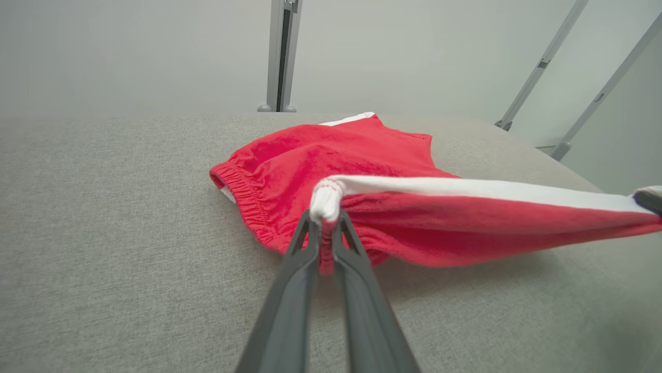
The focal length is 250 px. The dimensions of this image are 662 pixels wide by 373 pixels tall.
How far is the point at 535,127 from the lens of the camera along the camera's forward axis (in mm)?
1204

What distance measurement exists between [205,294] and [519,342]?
23.6cm

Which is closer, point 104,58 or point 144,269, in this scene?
point 144,269

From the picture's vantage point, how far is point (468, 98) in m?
0.96

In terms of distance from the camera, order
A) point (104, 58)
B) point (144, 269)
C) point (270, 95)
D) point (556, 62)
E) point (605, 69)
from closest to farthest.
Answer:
1. point (144, 269)
2. point (104, 58)
3. point (270, 95)
4. point (556, 62)
5. point (605, 69)

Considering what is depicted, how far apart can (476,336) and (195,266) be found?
212mm

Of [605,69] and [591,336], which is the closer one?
[591,336]

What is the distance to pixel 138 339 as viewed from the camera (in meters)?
0.14

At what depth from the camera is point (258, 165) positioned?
24.1cm

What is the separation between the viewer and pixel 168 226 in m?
0.20

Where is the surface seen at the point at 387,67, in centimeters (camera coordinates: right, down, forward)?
(16.8, -39.6, 76.1)

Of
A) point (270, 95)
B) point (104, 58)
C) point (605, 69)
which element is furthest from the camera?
point (605, 69)

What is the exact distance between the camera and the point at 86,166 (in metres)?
0.23

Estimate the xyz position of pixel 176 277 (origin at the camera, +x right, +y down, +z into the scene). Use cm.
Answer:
(-10.4, 5.3, 16.7)

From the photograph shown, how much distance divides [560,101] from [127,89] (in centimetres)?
164.5

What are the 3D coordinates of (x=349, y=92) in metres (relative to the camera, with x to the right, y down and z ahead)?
(0.055, -0.324, 0.776)

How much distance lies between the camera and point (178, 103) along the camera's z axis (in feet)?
2.05

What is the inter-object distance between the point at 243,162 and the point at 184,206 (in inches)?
2.42

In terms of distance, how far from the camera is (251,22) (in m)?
0.57

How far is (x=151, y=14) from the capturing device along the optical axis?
1.612ft

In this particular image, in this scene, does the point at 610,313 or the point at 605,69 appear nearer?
the point at 610,313

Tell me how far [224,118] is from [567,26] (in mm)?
1229

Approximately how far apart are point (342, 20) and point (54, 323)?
0.74 meters
